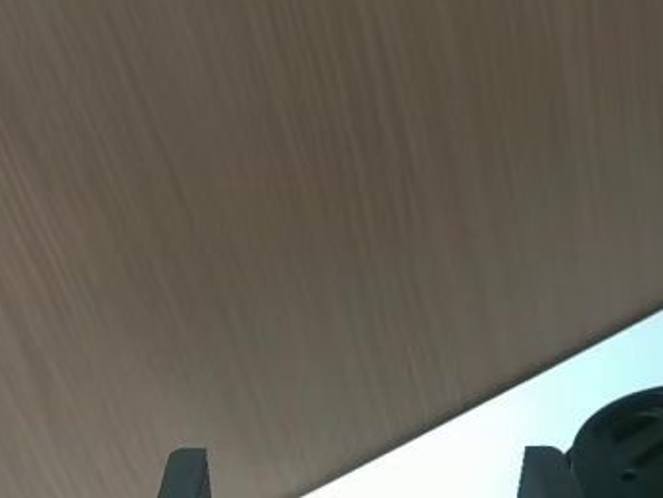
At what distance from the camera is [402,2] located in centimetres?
38.1

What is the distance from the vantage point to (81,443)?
36.0 cm

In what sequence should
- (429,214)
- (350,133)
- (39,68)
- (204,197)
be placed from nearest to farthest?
1. (39,68)
2. (204,197)
3. (350,133)
4. (429,214)

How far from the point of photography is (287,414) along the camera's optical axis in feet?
1.33

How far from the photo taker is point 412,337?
428 mm

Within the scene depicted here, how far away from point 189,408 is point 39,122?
15.4cm

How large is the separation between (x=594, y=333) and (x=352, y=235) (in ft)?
0.64

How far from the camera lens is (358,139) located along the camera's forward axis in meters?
0.39

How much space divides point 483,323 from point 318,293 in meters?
0.11

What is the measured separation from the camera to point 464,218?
424 mm

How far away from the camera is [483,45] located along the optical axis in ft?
1.33

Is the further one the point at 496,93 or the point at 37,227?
the point at 496,93

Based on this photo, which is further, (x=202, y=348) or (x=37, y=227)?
(x=202, y=348)

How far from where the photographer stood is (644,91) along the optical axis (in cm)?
45.7

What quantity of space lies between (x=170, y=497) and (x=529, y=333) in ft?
1.12

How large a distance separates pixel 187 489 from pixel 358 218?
0.811 feet

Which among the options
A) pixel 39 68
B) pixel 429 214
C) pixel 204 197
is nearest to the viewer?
pixel 39 68

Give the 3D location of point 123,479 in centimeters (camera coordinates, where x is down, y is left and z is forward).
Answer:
(11.6, 10.5, 37.3)

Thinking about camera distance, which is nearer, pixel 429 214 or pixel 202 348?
pixel 202 348

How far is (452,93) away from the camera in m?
0.40

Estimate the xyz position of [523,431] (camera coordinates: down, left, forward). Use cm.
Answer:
(10.5, -11.0, 42.5)

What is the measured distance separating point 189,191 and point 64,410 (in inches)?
4.70

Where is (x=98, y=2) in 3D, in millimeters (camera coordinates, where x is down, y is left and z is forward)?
(-102, 97, 324)
